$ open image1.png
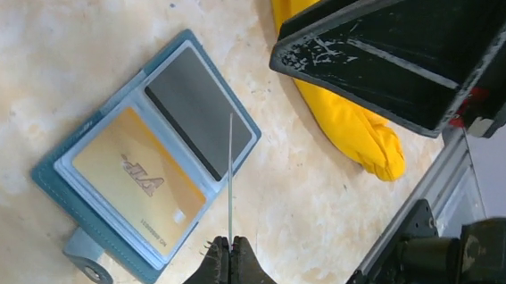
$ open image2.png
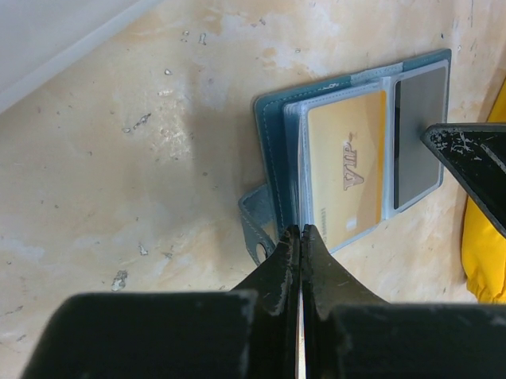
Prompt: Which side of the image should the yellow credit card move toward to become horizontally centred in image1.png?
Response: right

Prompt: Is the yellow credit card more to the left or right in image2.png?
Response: right

